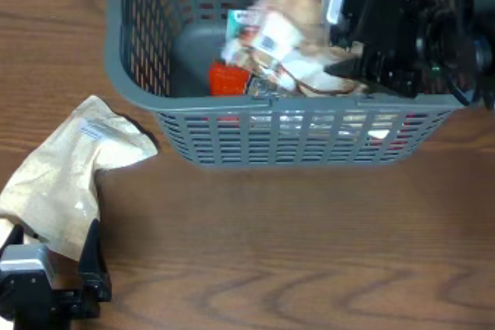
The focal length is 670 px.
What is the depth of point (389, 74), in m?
0.657
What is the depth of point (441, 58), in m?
0.619
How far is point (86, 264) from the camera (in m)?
0.694
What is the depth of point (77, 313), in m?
0.717
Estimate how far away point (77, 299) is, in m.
0.676
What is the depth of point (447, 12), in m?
0.620
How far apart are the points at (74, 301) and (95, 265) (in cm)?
4.1
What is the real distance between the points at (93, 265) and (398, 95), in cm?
35.8
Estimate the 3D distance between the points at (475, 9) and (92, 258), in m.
0.440
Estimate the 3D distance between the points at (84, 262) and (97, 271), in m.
0.019
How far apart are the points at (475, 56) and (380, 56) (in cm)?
13.8
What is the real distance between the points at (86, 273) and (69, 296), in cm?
2.8
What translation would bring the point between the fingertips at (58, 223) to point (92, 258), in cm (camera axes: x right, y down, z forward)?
5.0, 3.5, -4.9
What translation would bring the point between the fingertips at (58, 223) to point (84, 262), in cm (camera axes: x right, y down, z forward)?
4.3, 3.9, -5.3
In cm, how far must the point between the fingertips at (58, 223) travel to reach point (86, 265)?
8.3
